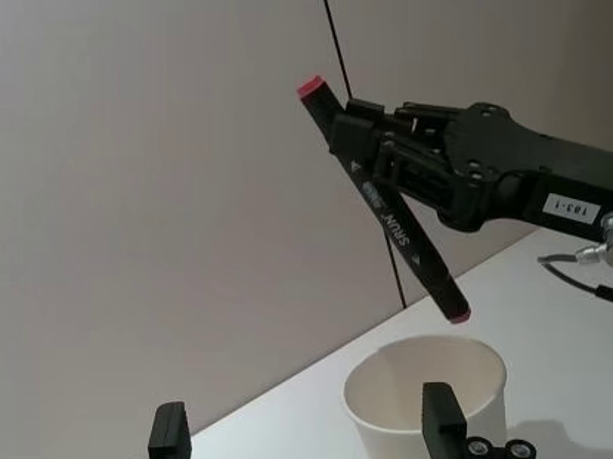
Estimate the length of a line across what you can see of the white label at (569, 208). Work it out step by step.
Actual size ≈ 2.1 cm
Edge pixels: (545, 202), (595, 215)
Apparent size = √((595 - 545)² + (215 - 202)²) = 52 px
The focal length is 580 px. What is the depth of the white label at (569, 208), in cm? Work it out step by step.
Distance = focal length × actual size / apparent size = 580 × 2.1 / 52 = 23.4 cm
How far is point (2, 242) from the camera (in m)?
0.428
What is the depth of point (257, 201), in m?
0.527
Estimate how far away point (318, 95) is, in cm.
25.9
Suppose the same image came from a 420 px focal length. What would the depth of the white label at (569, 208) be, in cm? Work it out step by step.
Distance = focal length × actual size / apparent size = 420 × 2.1 / 52 = 17.0 cm
